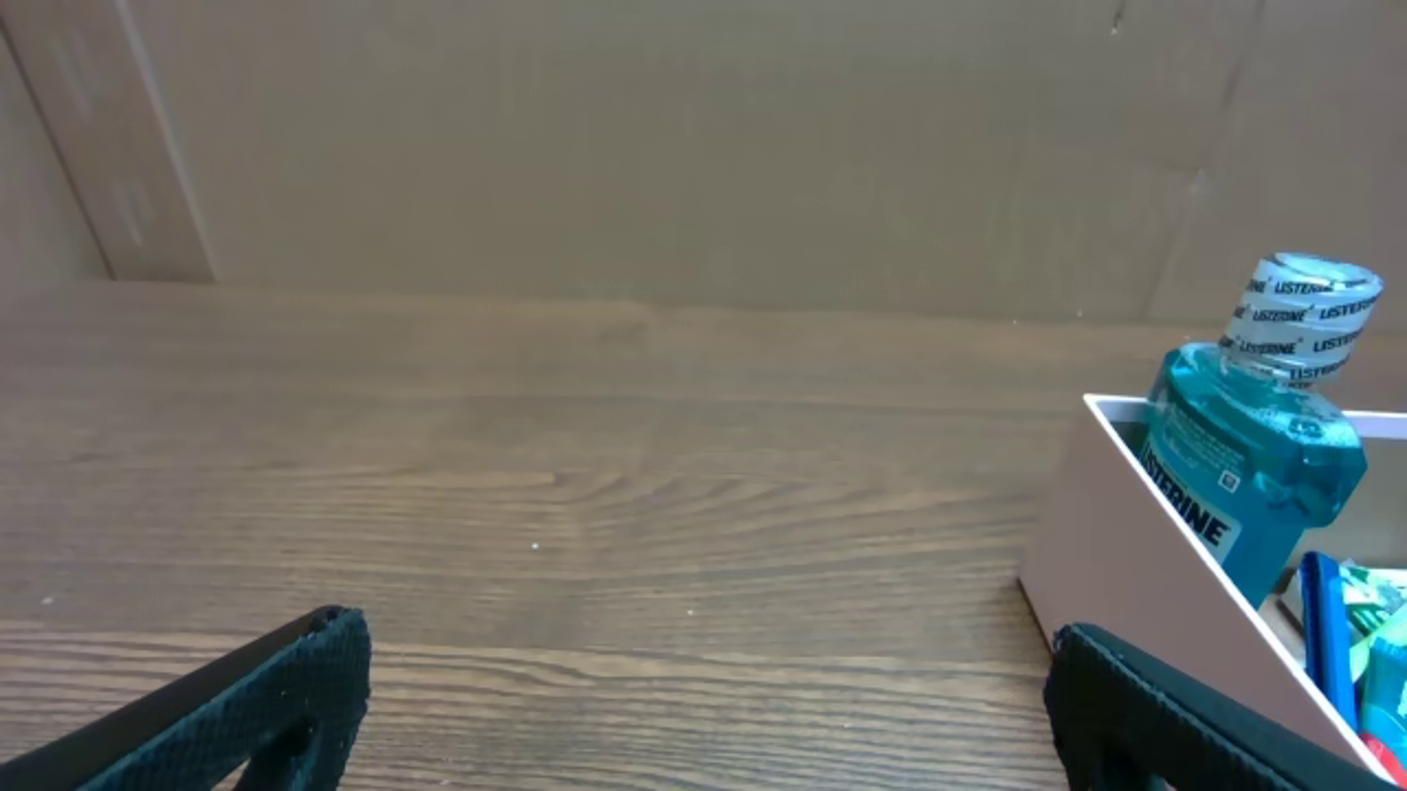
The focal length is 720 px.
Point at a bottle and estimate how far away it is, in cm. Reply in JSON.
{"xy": [1254, 460], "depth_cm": 22.4}
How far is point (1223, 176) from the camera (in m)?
0.555
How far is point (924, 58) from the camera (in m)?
0.513
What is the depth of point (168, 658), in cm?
28.5
